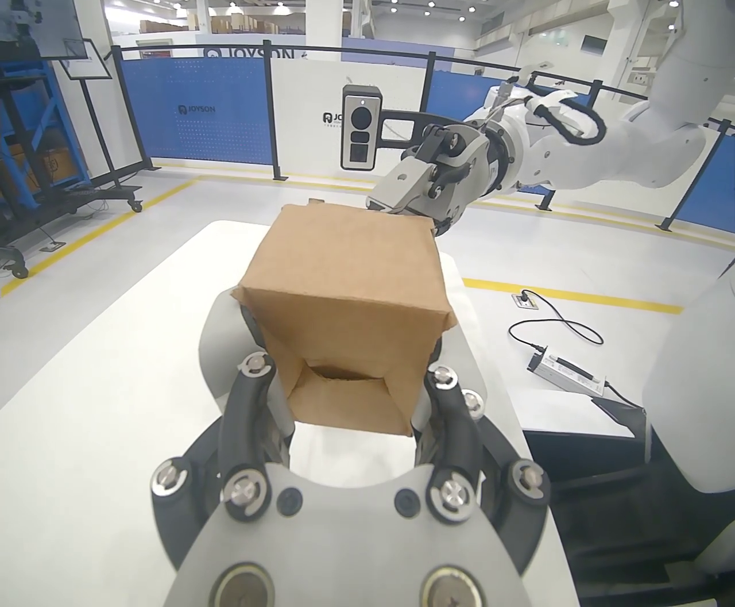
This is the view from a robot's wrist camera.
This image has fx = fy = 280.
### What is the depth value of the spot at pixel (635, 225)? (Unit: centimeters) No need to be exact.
277 centimeters

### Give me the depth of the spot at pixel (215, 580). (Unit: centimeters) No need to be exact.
5 centimeters

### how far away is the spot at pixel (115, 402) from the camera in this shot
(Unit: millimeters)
294 millimeters

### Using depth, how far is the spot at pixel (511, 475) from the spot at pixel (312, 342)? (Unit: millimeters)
81 millimeters

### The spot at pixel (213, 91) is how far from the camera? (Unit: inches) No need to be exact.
99 inches

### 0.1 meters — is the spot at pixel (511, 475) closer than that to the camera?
Yes

